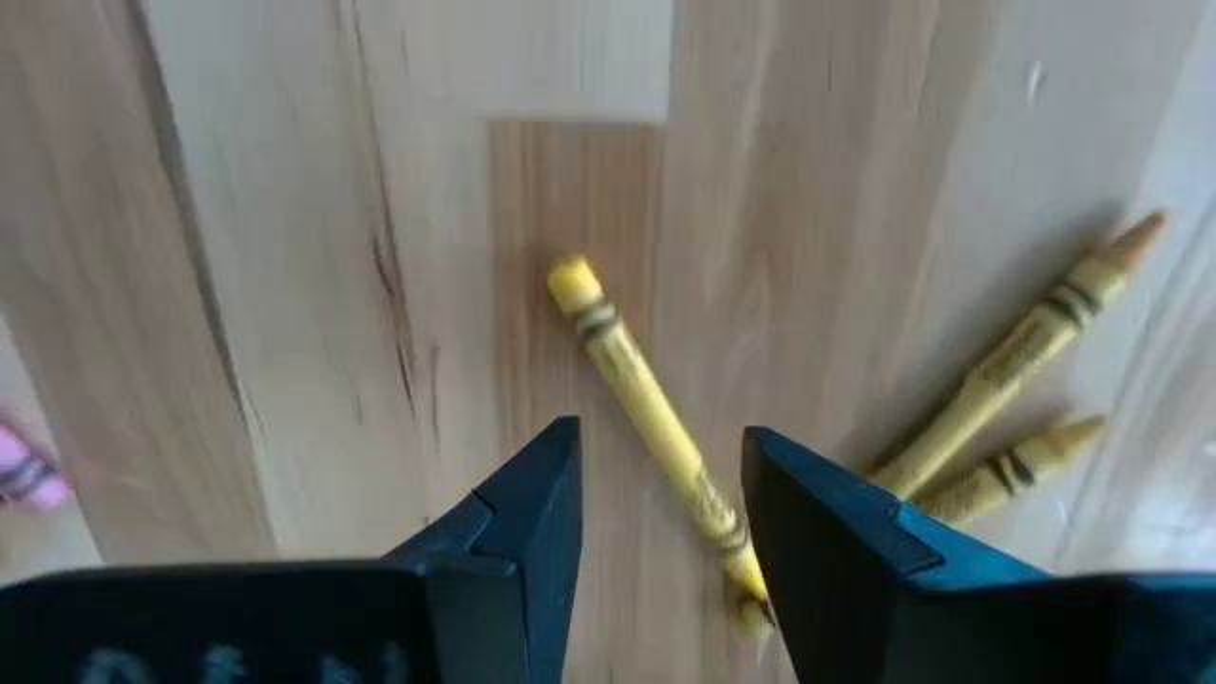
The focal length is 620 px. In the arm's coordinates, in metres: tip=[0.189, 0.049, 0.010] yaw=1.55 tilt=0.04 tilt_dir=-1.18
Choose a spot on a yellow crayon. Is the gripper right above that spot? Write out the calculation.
Yellow crayon: pixel (639, 398)
Going straight down, the gripper lands at: (676, 396)
Offset right in the picture ≈ -0.008 m
Offset up in the picture ≈ 0.001 m
Picture right, in the arm's axes = (cos(yaw), sin(yaw)) = (cos(1.55), sin(1.55)) = (0.021, 1.000)
Picture up, in the arm's axes = (-sin(yaw), cos(yaw)) = (-1.000, 0.021)
Move = offset right · picture right + offset up · picture up = -0.008 · (0.021, 1.000) + 0.001 · (-1.000, 0.021) = (-0.001, -0.008) m
Target = tip + move = (0.189, 0.049) + (-0.001, -0.008) = (0.188, 0.041) m
Distance to move = √((-0.001)² + (-0.008)²) = 0.008 m
Lined up (within 0.02 m)? 0.008 < 0.02, so yes
